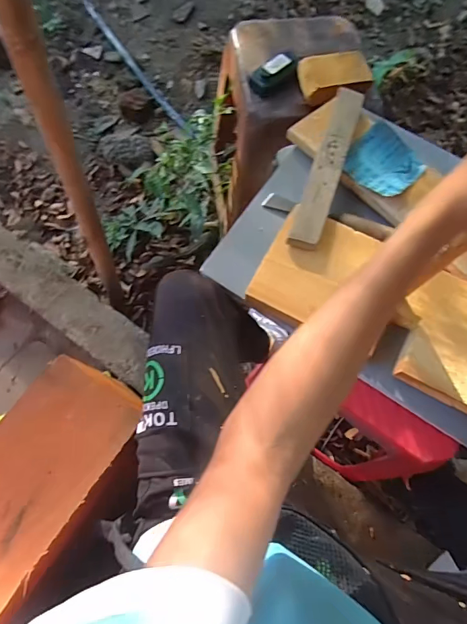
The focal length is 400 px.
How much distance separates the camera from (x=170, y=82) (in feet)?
4.297

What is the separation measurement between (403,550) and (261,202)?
25.89 inches

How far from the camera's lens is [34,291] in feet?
2.834

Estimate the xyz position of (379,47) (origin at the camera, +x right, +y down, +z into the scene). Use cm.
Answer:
(50.5, -91.1, 136.5)

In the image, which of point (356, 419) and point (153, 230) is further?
point (153, 230)

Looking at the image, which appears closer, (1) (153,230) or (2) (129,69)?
(1) (153,230)

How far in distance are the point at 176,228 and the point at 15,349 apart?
510mm

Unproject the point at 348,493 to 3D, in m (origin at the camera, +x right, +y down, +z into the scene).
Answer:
(0.225, 0.356, 0.777)

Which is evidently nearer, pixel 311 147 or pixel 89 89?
pixel 311 147

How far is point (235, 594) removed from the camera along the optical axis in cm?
17.2

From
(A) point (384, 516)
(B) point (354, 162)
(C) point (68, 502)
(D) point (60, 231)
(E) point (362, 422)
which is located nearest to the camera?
(C) point (68, 502)

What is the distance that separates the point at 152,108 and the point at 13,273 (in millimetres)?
720

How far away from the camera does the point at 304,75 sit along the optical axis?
0.701 meters

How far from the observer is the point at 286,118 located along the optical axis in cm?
69.8

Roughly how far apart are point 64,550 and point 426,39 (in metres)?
1.777

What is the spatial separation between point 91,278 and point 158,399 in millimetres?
644

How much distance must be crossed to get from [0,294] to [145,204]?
438mm

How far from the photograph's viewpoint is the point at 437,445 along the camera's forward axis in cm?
52.9

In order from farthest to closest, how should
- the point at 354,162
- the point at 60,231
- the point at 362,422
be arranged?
the point at 60,231 > the point at 354,162 > the point at 362,422

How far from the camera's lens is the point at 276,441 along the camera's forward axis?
0.233m

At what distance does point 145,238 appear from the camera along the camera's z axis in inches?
41.30

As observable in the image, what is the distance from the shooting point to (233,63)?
76.4cm

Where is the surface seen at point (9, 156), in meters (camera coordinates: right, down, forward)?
(-0.666, -0.464, 1.179)
